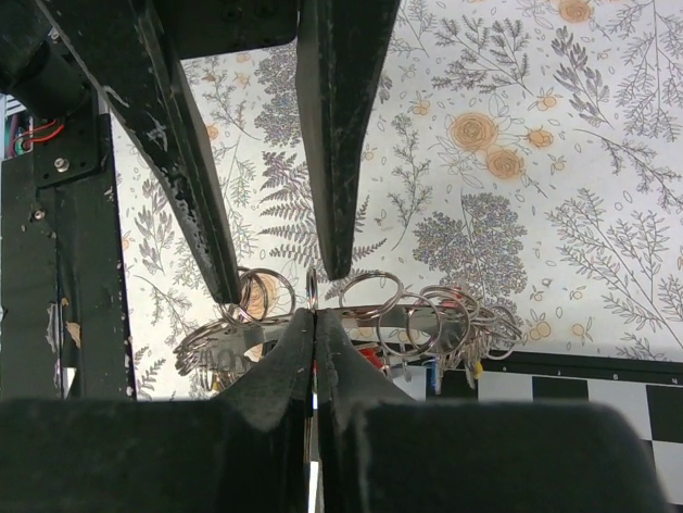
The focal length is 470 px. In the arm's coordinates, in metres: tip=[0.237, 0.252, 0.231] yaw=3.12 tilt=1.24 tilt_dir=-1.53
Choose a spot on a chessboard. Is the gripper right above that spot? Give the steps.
Chessboard: pixel (673, 397)
Spot straight below the gripper: (368, 388)
Gap right in the picture: about 0.201 m
Gap up in the picture: about -0.012 m
Picture right, in the arm's axes = (cos(yaw), sin(yaw)) = (cos(3.12), sin(3.12)) = (-1.000, 0.022)
Picture up, in the arm's axes = (-sin(yaw), cos(yaw)) = (-0.022, -1.000)
Move = gap right * picture right + gap up * picture up = 0.201 * (-1.000, 0.022) + (-0.012) * (-0.022, -1.000) = (-0.201, 0.016) m
Target = tip + move = (0.237, 0.252) + (-0.201, 0.016) = (0.036, 0.268) m
Distance to move = sqrt((-0.201)^2 + 0.016^2) = 0.202 m
Lined up (within 0.02 m)? 0.202 >= 0.02, so no
